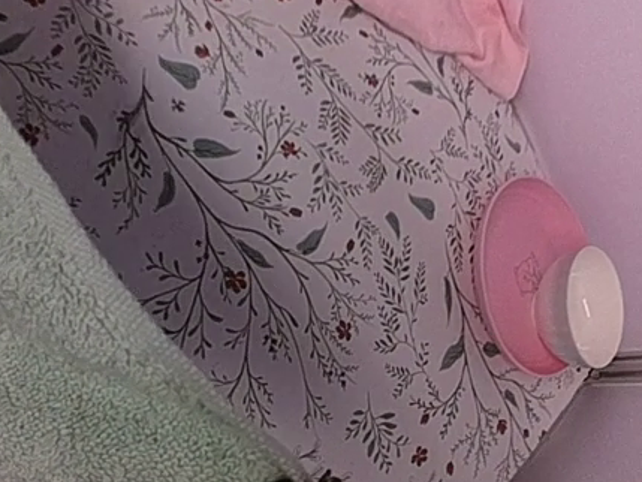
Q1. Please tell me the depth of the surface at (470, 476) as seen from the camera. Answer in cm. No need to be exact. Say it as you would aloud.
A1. Forty-one centimetres.

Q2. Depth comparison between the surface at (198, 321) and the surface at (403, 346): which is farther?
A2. The surface at (403, 346).

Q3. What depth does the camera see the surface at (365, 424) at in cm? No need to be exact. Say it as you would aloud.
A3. Thirty-six centimetres.

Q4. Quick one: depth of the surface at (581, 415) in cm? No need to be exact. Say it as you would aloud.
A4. Fifty-two centimetres.

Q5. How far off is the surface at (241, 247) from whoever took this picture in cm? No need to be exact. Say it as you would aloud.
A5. Thirty-four centimetres.

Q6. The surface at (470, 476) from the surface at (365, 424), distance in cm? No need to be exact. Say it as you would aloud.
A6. Thirteen centimetres.

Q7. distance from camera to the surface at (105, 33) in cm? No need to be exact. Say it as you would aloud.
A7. Thirty-one centimetres.

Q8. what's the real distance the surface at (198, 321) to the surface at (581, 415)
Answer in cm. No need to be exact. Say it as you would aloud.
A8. Forty-six centimetres.

